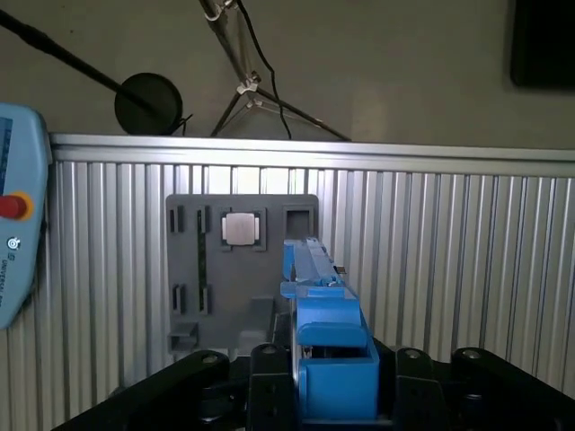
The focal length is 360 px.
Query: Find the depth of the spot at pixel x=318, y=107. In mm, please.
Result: 1272 mm
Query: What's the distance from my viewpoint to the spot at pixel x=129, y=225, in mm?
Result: 488 mm
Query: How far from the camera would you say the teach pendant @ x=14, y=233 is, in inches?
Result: 17.7 in
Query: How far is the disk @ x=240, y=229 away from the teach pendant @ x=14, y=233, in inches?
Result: 11.3 in
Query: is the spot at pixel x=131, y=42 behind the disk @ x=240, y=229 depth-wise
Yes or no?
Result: yes
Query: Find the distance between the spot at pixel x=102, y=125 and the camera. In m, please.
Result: 1.302 m
